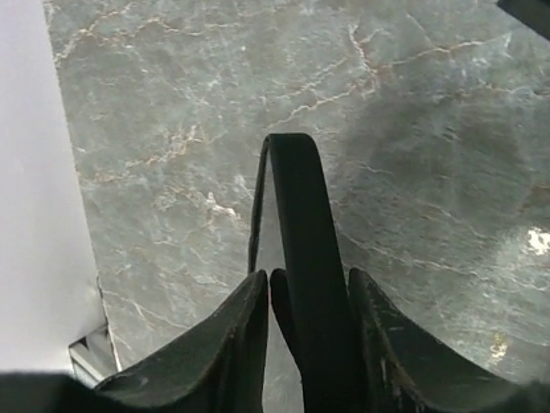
<question>Please tell me the depth of the surface at (529,113) as seen from the camera. A rough figure will do.</question>
<answer>~13 centimetres</answer>
<question>How far is it from the surface at (378,252) over to the surface at (45,299)? A rough figure will do.</question>
<answer>~34 centimetres</answer>
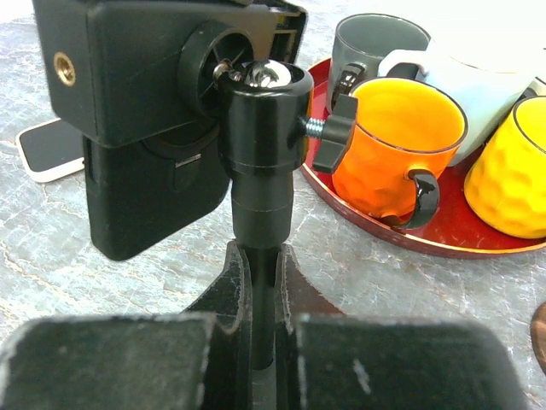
<question>Please tell me the depth of the surface at (168,84) as seen from the camera. A rough figure will do.</question>
<answer>~9 centimetres</answer>
<question>How far is it from the surface at (298,284) over to the surface at (444,177)? A rough figure will do.</question>
<answer>~28 centimetres</answer>
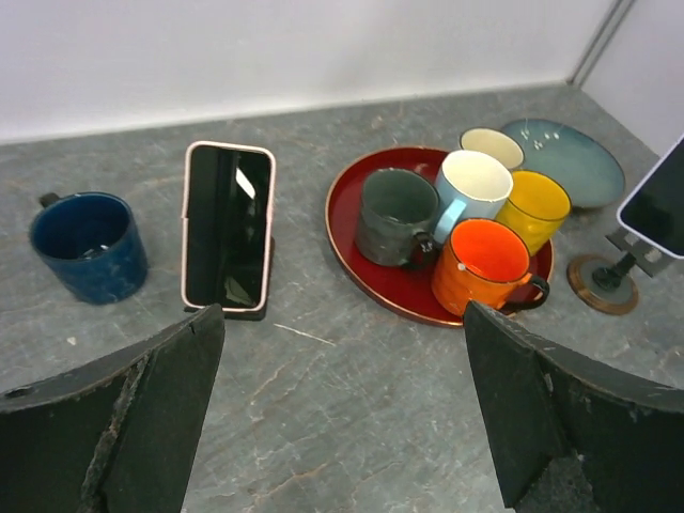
<question>Please tell me the depth of the surface at (637,482) as seen from the camera. A rough figure will do.</question>
<answer>~6 centimetres</answer>
<question>How far is it from the surface at (554,60) over to the surface at (446,18)? A rough figure will do.</question>
<answer>~31 centimetres</answer>
